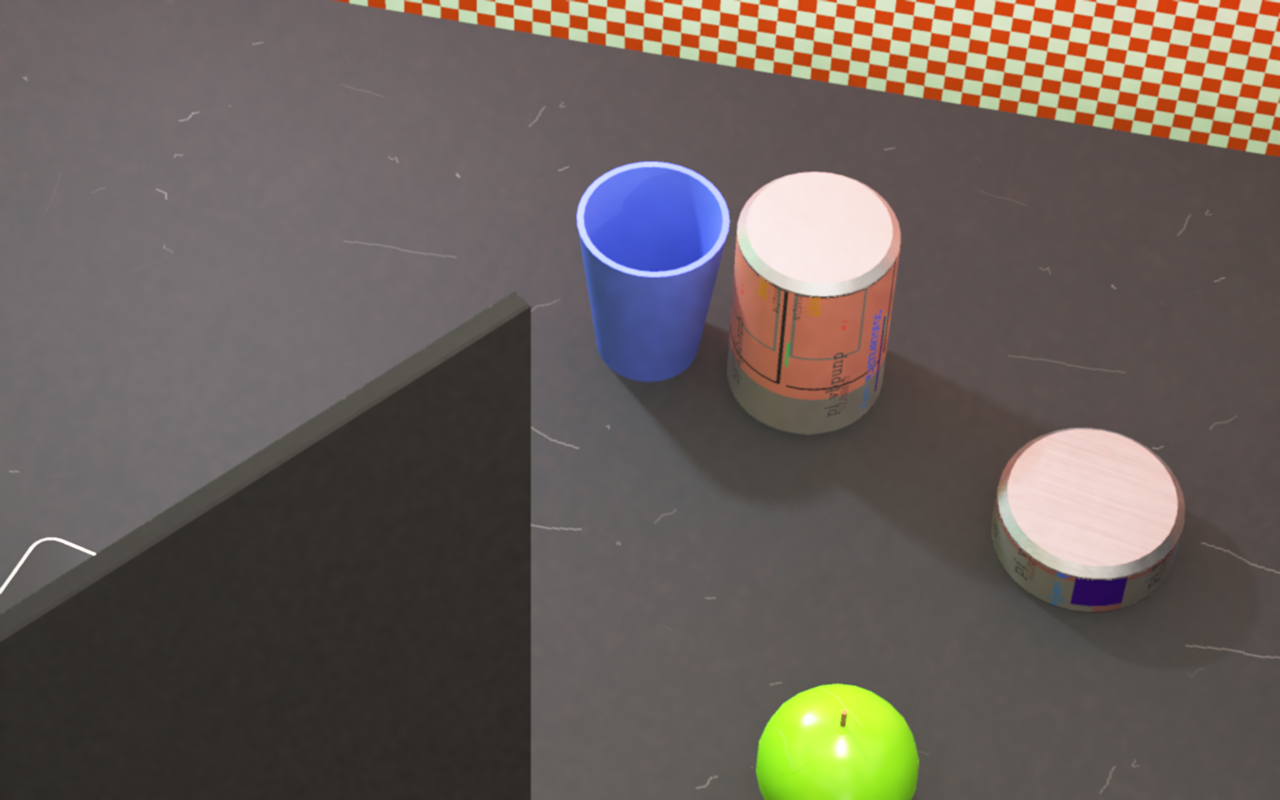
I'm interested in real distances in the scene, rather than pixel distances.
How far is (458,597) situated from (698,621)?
1.357ft

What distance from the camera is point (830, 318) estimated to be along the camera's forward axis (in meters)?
1.530

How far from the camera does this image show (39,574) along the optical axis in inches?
60.31

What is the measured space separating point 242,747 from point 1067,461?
56.4cm

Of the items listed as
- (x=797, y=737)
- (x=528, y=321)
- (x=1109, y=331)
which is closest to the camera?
(x=528, y=321)

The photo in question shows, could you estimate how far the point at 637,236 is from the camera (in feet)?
5.292

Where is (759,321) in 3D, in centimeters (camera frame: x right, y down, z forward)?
(5.4, -3.6, 154.7)

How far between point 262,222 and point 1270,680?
0.536 m

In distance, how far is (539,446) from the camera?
1.594 m

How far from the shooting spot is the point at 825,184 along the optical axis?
1.552 m

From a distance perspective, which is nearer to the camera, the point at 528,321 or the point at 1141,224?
the point at 528,321

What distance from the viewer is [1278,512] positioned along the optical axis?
62.25 inches

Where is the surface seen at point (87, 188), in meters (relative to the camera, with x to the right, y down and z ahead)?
(-0.274, -0.105, 1.685)

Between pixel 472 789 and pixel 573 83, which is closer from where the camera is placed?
pixel 472 789

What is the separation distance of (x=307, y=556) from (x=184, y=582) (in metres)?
0.051

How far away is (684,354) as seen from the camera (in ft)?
5.281

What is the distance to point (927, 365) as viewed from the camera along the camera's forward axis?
1630mm
